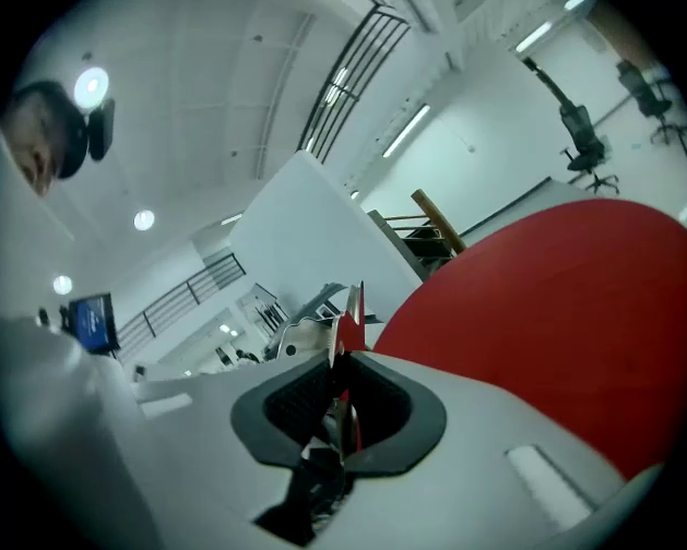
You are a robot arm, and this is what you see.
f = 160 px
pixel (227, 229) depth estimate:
4.66 m
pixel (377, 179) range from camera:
3.27 m
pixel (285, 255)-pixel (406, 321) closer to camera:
Pixel (406, 321)
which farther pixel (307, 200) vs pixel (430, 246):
Pixel (430, 246)
